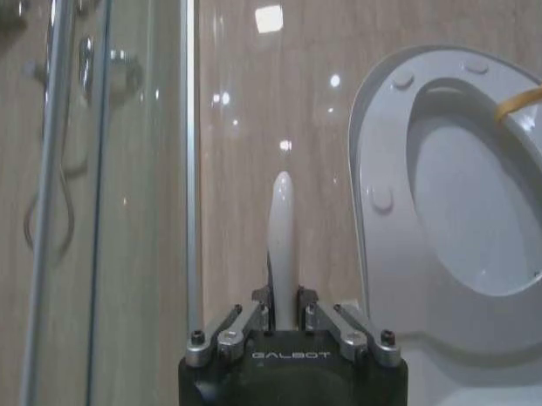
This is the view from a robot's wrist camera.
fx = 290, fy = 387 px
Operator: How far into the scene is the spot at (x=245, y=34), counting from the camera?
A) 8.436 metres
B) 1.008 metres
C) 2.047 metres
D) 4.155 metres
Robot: B
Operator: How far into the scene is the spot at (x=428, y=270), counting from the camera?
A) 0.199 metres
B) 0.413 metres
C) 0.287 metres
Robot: B
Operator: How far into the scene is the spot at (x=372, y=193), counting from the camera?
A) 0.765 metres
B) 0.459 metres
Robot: B
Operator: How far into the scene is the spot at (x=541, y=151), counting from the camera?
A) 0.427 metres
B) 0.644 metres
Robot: A
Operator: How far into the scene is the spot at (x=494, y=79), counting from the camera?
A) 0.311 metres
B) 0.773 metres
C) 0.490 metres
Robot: C
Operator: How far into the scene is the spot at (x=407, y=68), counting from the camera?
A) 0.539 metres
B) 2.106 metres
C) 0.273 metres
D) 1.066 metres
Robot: A
